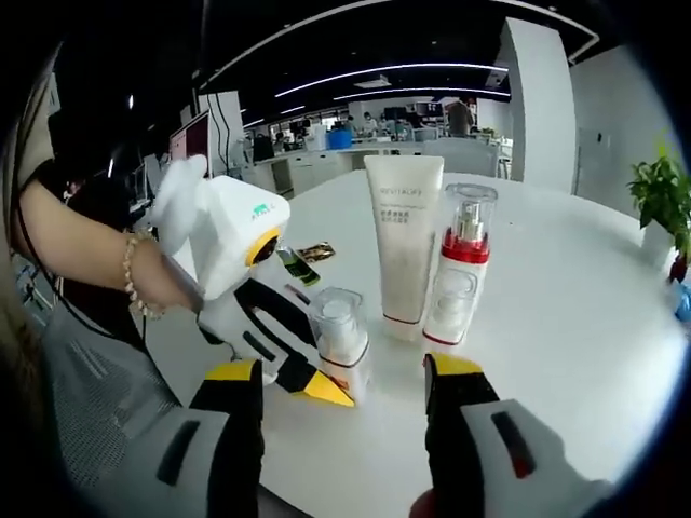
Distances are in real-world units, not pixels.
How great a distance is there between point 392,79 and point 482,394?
554.0 centimetres

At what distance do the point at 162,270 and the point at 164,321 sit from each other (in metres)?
0.286

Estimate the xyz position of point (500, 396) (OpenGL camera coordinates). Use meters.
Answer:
(0.148, -0.131, -0.146)

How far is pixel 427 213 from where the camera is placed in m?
0.158

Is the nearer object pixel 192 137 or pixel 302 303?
pixel 302 303

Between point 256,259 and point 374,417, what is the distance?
16.4 cm

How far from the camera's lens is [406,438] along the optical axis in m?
0.138

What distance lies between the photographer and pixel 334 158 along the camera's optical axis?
249.1 cm

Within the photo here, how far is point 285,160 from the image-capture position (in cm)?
317.4

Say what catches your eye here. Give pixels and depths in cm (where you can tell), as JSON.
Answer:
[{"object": "white tube", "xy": [402, 243], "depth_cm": 17.6}, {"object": "tall bottle", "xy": [459, 270], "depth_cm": 13.4}, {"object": "white table", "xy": [561, 312]}, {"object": "potted plant", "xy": [656, 205]}]

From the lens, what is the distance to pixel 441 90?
3601 millimetres

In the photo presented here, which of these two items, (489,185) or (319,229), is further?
(489,185)

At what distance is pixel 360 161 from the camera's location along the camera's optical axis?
2779 mm

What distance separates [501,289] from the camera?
0.876 feet

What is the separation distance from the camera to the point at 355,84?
400.2cm

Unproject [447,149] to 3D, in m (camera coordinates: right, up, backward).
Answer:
(0.553, 0.577, -1.024)

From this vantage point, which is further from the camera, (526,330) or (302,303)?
(526,330)

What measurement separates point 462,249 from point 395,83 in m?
5.411
